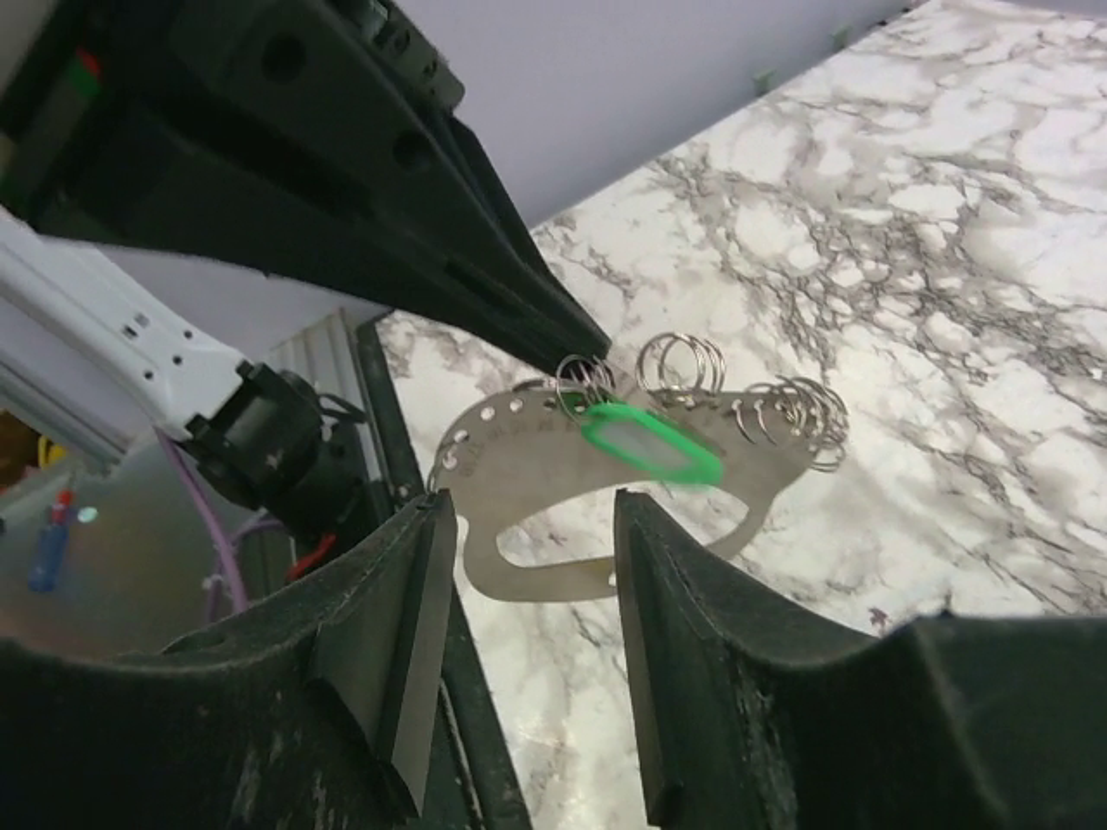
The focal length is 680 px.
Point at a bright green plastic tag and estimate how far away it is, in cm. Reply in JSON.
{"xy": [625, 431], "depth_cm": 19.0}
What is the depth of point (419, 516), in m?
0.128
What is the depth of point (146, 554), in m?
0.612
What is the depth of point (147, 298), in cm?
40.8
